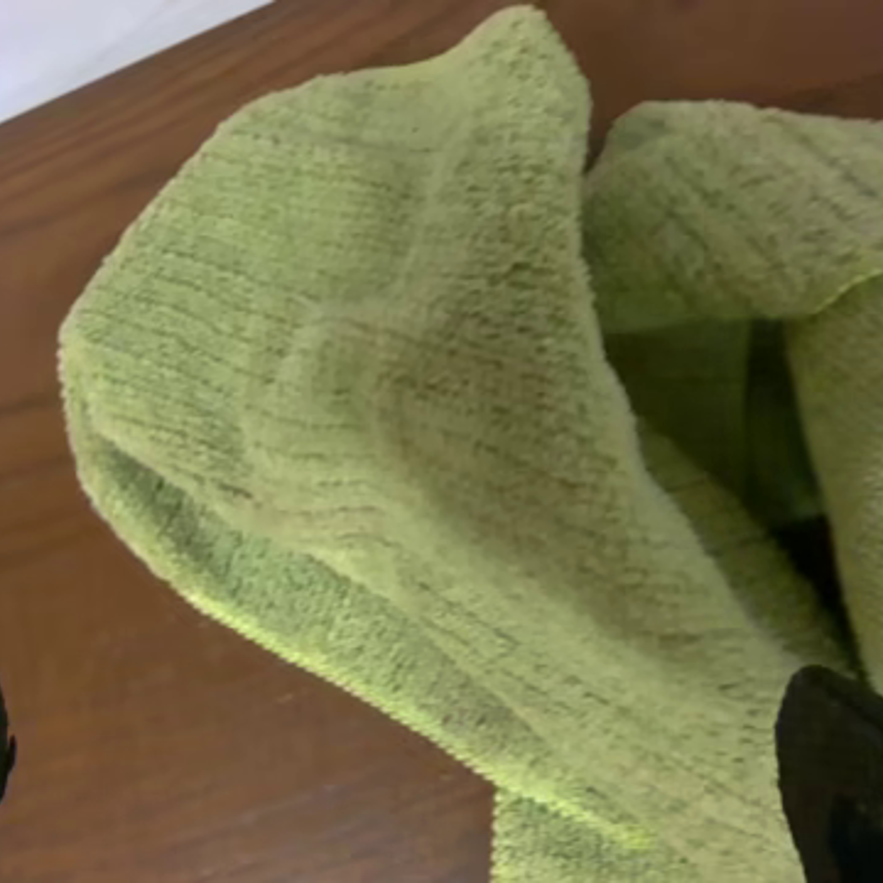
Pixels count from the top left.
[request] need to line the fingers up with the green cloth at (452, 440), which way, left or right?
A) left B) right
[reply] B)
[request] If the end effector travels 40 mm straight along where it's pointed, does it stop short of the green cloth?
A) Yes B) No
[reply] A)
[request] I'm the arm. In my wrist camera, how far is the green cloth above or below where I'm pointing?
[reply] 8 mm up
